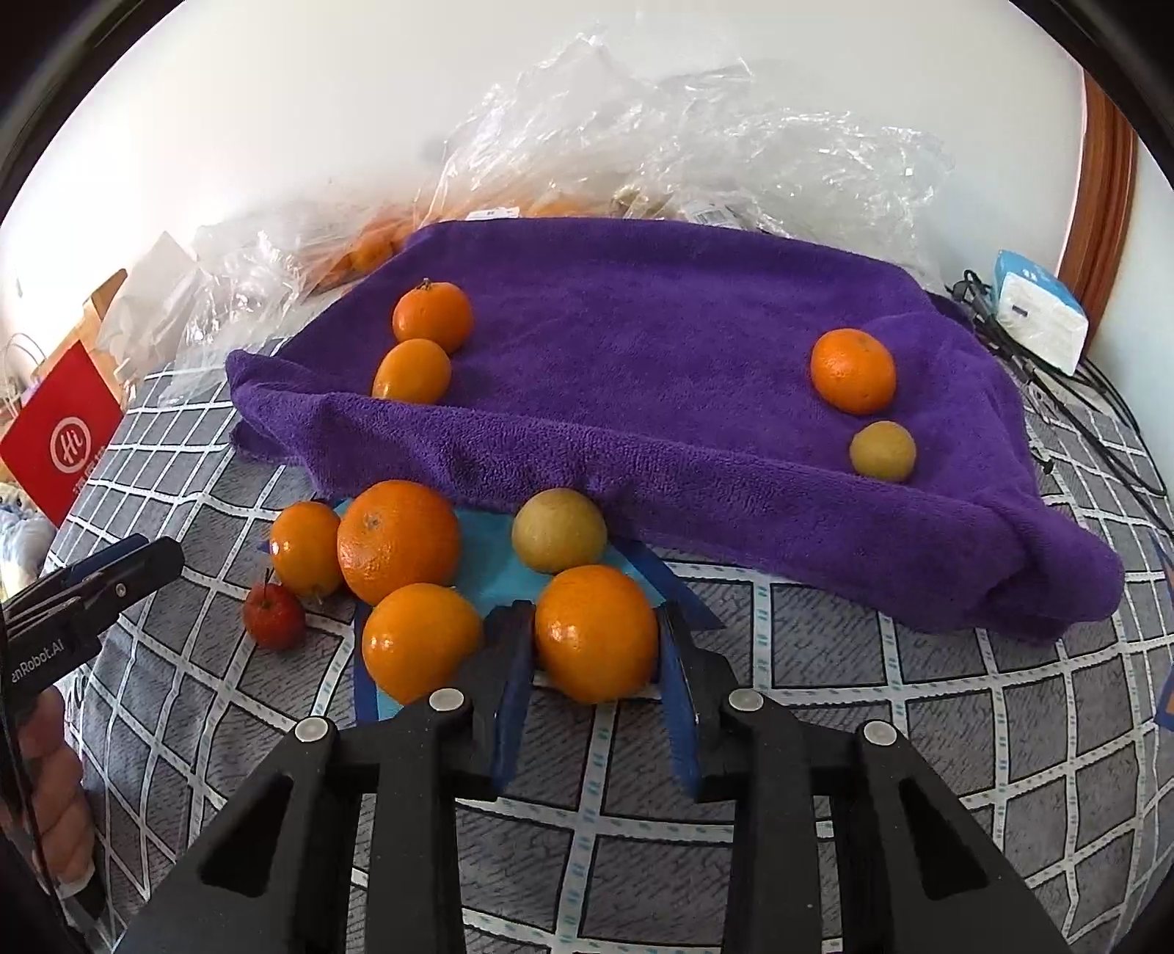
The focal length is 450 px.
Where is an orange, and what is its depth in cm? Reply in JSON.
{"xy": [593, 617], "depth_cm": 10.1}
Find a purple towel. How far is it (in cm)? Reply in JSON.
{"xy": [633, 362], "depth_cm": 19.7}
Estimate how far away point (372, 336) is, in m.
0.22
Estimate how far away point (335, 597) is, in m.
0.14
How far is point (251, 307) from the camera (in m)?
0.26
